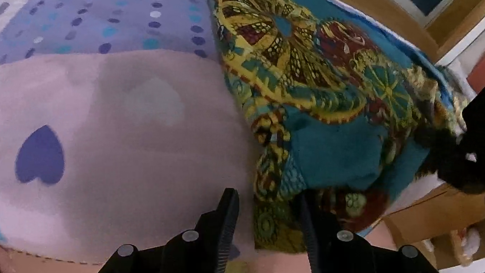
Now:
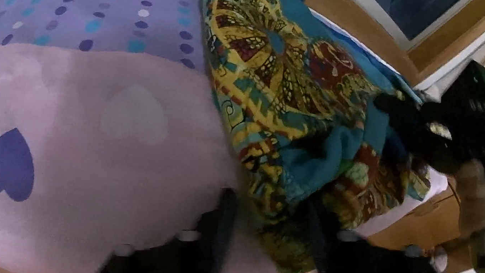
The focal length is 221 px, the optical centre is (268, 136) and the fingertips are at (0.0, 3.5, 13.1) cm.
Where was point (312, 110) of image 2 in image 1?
[321, 84]
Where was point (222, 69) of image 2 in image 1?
[231, 53]
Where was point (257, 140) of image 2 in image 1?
[266, 111]
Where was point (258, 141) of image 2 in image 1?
[267, 112]
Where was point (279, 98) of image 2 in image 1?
[287, 75]
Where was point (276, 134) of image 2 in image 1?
[284, 105]
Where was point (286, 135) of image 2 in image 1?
[293, 104]
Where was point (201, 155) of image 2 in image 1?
[215, 132]
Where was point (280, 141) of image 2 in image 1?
[287, 110]
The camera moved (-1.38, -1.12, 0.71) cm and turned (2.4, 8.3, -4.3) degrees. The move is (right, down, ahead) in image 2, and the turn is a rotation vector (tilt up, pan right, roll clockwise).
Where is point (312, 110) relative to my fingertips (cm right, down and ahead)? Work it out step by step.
Match in image 1: (321, 84)
Lens distortion: small
Corrected for the turn = (321, 84) rotated by (-2.4, -8.3, 4.3) degrees = (291, 98)
Parallax in x = 291 - 312 = -21 px
Pixels from centre = 291 - 268 = 23 px
Depth = (focal length * move right - pixels from centre * move ahead) / parallax = (221 * (-1.38) - 23 * 0.71) / (-21) = (-304.98 - 16.33) / (-21) = -321.31 / (-21) = 15.3 cm
Right of the camera = (x - centre x) * depth / focal length = (312 - 268) * 15.3 / 221 = 3.0 cm
Down from the camera = (y - centre y) * depth / focal length = (110 - 136) * 15.3 / 221 = -1.8 cm
From the fingertips = (right, down, depth) - fingertips = (3.0, -1.8, 15.3) - (0.0, 3.5, 13.1) = (3.0, -5.3, 2.2) cm
Would the fingertips close on that exact spot? no
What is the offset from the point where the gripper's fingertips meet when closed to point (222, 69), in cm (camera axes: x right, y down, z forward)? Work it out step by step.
Match in image 1: (231, 53)
Lens distortion: small
Corrected for the turn = (231, 53) rotated by (-2.4, -8.3, 4.3) degrees = (204, 57)
Parallax in x = 204 - 222 = -18 px
Pixels from centre = 204 - 268 = -64 px
Depth = (focal length * move right - pixels from centre * move ahead) / parallax = (221 * (-1.38) - (-64) * 0.71) / (-18) = (-304.98 - (-45.44)) / (-18) = -259.54 / (-18) = 14.4 cm
Right of the camera: about -3.2 cm
Down from the camera: about -4.6 cm
From the fingertips = (right, down, depth) - fingertips = (-3.2, -4.6, 14.4) - (0.0, 3.5, 13.1) = (-3.2, -8.1, 1.3) cm
Would the fingertips close on that exact spot? no
